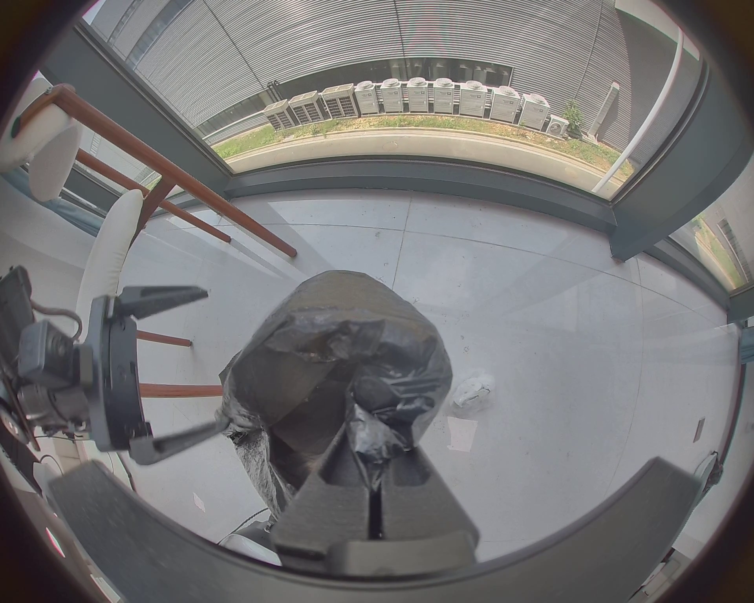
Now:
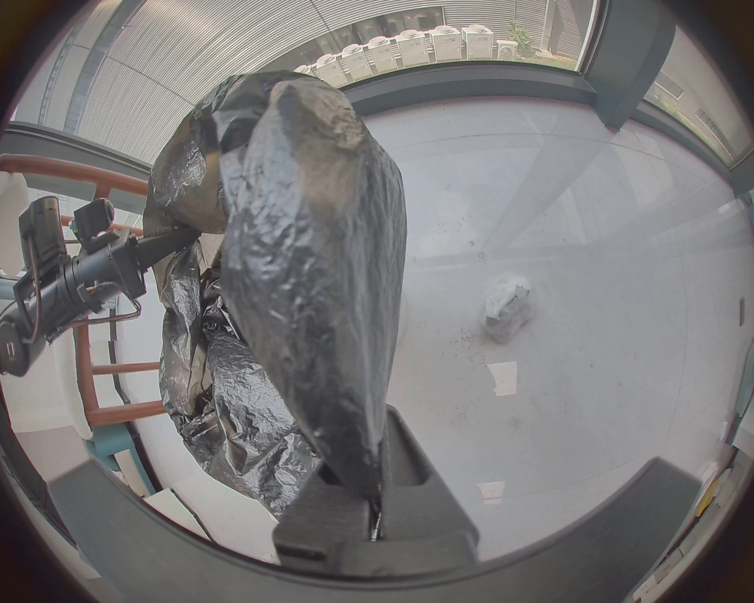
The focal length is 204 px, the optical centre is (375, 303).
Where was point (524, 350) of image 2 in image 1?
[476, 428]
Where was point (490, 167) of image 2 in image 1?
[498, 279]
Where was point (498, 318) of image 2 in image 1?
[461, 406]
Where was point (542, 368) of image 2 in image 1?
[486, 445]
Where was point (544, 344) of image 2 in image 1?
[493, 428]
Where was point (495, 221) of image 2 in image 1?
[485, 326]
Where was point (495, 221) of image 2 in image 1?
[486, 326]
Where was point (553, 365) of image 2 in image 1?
[496, 444]
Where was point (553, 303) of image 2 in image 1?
[509, 400]
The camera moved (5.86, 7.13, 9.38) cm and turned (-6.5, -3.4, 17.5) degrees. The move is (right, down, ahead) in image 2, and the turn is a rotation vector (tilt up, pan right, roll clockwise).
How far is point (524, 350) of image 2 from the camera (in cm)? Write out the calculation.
In image 1: (476, 428)
Lens distortion: too large to triangulate
Estimated depth ≈ 30.2 cm
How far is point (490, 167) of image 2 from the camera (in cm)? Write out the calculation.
In image 1: (498, 279)
Lens distortion: too large to triangulate
Estimated depth ≈ 32.6 cm
